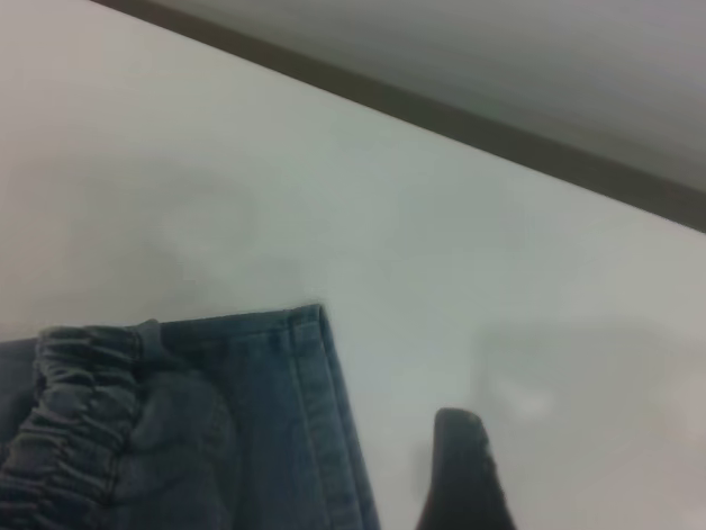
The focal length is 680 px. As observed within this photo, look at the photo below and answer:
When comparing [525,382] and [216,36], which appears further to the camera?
[216,36]

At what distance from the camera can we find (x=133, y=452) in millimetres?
345

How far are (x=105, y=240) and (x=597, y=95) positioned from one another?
1.041 feet

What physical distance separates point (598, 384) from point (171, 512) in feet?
0.754

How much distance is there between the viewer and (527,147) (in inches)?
19.80

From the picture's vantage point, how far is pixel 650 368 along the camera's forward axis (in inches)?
14.51

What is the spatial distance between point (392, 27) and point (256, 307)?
208 millimetres

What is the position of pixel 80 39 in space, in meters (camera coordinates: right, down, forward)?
(-0.175, -0.144, 0.443)

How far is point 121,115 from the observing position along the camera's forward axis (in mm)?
428

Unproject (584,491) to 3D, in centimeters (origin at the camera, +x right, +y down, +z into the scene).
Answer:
(12.0, 11.8, 35.8)

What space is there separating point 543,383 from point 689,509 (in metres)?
0.094

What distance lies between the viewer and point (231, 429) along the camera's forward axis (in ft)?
1.168

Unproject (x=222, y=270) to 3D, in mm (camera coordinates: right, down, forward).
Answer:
(-75, 3, 393)

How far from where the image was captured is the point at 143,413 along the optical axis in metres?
0.353

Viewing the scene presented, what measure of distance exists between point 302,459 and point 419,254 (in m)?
0.131

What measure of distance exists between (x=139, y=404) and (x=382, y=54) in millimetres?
286

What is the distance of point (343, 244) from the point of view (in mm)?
398

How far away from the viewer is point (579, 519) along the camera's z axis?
1.168ft

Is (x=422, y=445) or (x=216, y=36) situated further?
(x=216, y=36)

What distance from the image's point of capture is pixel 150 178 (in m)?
0.414
